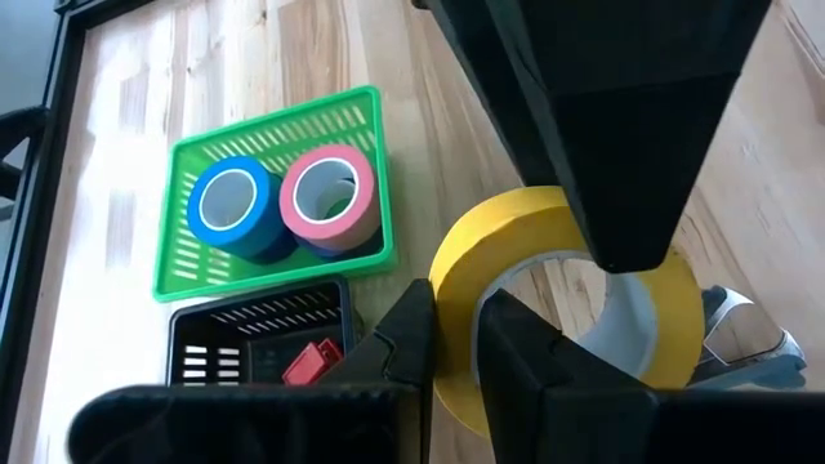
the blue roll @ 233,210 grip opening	6 cm
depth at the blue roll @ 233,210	27 cm
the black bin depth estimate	27 cm
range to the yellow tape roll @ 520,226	9 cm
